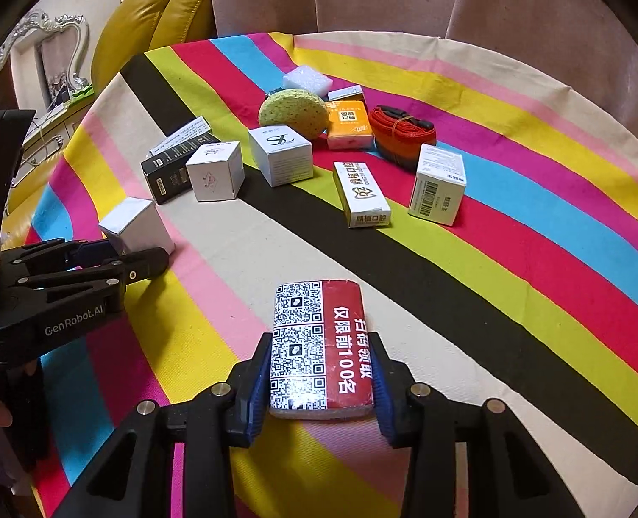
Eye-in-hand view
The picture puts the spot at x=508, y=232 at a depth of 6.9 in.
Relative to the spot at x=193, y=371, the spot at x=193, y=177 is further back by 3.1 in.
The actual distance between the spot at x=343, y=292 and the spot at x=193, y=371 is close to 3.4 in.
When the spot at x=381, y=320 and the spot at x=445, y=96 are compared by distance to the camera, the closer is the spot at x=381, y=320.
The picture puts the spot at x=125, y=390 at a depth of 4.0 in.
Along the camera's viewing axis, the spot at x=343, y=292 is 4.5 in out.
